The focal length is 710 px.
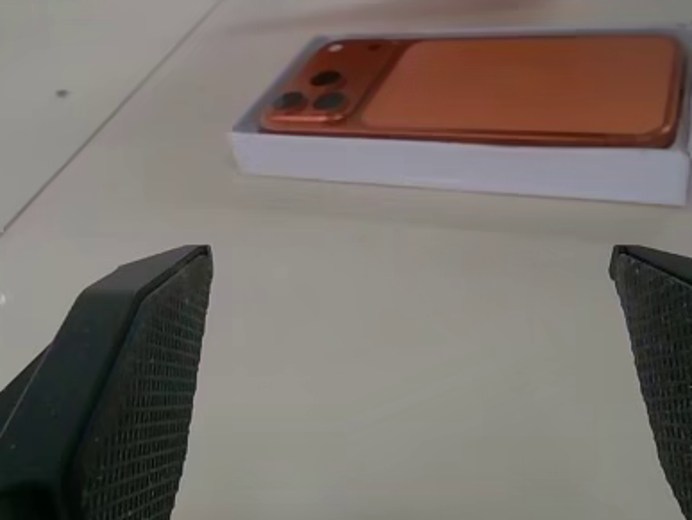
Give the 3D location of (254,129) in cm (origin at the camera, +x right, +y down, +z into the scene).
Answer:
(-3.8, -5.5, 29.5)

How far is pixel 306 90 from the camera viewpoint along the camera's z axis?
292 millimetres

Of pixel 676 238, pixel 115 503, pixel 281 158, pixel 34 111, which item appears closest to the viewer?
pixel 115 503

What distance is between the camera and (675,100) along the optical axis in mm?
233

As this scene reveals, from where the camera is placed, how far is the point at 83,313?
0.249ft

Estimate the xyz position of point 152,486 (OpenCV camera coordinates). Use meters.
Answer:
(-0.021, 0.024, 0.077)

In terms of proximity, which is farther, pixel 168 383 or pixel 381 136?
pixel 381 136

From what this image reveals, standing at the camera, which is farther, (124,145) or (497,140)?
(124,145)

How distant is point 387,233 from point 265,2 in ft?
0.86

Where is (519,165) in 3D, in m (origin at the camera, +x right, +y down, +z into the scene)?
(0.059, -0.033, 0.240)

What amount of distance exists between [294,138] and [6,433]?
22.0 centimetres

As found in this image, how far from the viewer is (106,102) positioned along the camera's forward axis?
1.261 ft

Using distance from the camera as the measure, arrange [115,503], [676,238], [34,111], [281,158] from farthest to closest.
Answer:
[34,111]
[281,158]
[676,238]
[115,503]

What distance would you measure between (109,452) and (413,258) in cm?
17.6

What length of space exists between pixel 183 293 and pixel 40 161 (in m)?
0.29

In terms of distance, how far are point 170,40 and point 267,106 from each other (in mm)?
169

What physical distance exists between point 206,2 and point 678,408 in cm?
45.3

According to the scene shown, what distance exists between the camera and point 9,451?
62mm

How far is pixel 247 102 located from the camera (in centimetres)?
34.8

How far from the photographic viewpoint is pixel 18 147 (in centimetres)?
36.6

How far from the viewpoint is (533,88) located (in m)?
0.26

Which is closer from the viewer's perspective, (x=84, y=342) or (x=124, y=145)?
(x=84, y=342)

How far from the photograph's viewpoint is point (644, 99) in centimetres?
23.8
